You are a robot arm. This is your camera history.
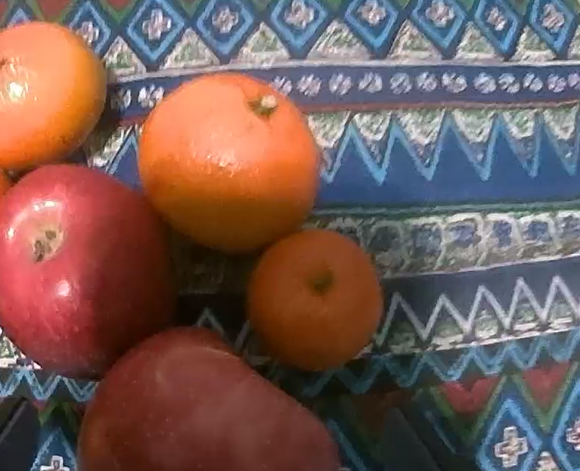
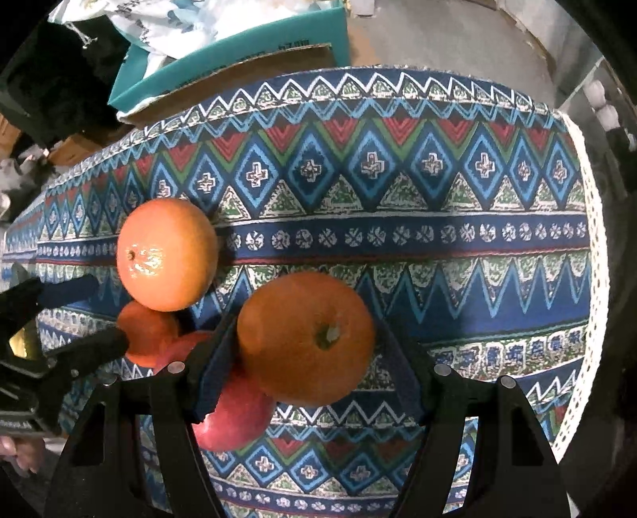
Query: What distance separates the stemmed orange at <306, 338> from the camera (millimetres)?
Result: 86
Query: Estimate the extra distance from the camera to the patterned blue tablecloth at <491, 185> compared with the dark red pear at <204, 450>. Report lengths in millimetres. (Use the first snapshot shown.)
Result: 99
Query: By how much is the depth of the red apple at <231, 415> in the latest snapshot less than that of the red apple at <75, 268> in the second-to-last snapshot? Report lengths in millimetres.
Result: 30
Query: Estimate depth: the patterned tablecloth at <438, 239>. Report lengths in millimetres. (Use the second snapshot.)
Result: 127
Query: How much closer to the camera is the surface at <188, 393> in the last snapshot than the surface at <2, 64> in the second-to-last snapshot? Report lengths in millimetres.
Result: 80
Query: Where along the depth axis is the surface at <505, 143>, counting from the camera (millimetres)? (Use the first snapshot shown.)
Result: 200
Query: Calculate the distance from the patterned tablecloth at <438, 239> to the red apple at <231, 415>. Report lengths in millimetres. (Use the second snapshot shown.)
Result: 143
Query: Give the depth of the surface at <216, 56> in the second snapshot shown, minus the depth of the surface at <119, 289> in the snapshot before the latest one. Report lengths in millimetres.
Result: 79
